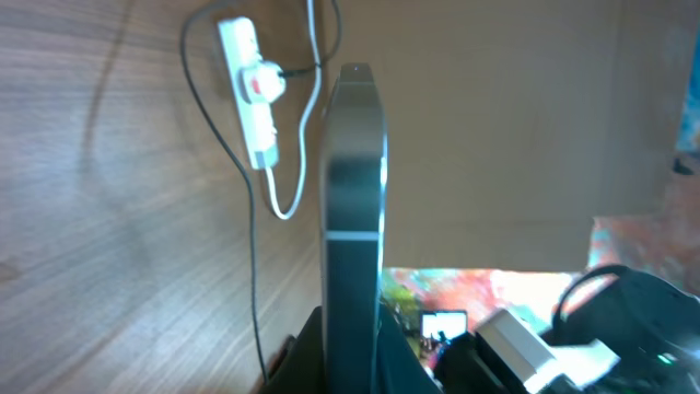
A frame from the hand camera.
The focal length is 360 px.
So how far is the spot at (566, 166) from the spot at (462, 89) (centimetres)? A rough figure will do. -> 32
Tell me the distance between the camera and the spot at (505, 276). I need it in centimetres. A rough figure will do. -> 249
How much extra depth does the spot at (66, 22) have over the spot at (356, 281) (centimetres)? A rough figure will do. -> 20
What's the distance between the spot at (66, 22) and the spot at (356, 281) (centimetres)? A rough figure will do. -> 33
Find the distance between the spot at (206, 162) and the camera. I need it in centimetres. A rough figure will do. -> 43
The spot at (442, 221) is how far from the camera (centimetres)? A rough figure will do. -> 96
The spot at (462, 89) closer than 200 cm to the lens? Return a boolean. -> True
